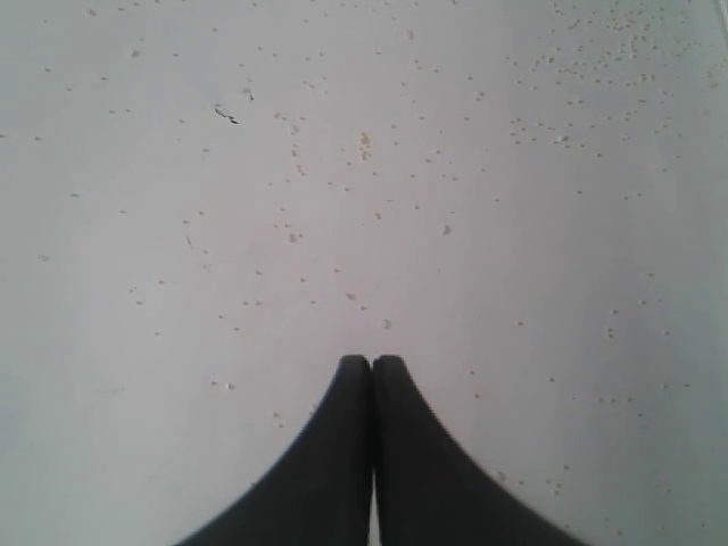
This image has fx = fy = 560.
Input: Roughly how far is pixel x=685, y=64 from pixel x=444, y=50 in the actual scene (mm)? No need to be exact. Number only.
Output: 137
Input: Roughly how far is pixel x=305, y=264 from pixel x=372, y=432 in the actual scene (mm)? No need to be exact. Number only.
Output: 201
Input: Roughly how far is pixel x=213, y=516 from pixel x=223, y=441 in the actual scene (mm)? No need to be exact. Number only.
Output: 34
Input: How far does the camera sit from pixel x=685, y=64 (mm)? No need to be exact. Number only.
Output: 318
Input: am i right that pixel x=372, y=432 is further from camera than pixel x=213, y=516
Write 1 for yes and 0 for no.
Output: 0
Input: i need the depth for pixel x=305, y=264
(Unit: mm) No need to be exact. Number only.
Output: 286
Input: For this image, determine the depth of pixel x=223, y=441. (Unit: mm) No need to be exact. Number only.
Output: 270
